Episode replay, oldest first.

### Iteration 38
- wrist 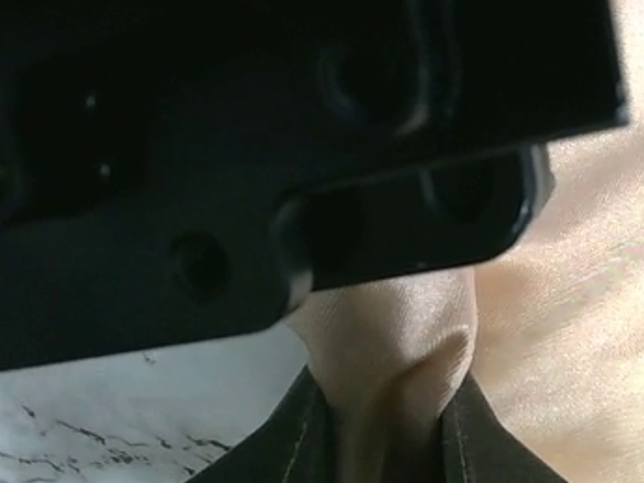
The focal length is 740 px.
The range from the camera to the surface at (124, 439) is 16 cm.
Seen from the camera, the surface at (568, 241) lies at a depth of 14 cm.
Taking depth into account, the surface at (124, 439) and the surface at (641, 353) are 11 cm apart.

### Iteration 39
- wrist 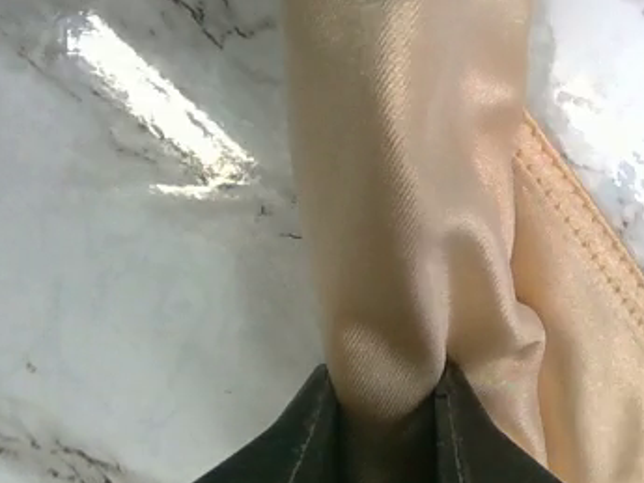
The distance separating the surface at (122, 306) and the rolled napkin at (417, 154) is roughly 8 cm.
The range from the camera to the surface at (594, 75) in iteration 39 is 14 cm.
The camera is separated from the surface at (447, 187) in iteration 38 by 4 cm.
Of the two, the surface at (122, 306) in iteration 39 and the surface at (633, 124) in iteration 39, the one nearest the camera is the surface at (633, 124) in iteration 39.
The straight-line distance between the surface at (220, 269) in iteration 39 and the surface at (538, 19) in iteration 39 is 8 cm.
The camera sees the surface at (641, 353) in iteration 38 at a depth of 15 cm.
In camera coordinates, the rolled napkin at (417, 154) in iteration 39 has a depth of 11 cm.
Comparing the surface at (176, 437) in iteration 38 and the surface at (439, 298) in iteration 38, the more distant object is the surface at (176, 437) in iteration 38.
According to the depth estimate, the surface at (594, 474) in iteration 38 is 16 cm from the camera.
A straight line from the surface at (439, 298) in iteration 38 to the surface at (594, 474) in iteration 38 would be 8 cm long.
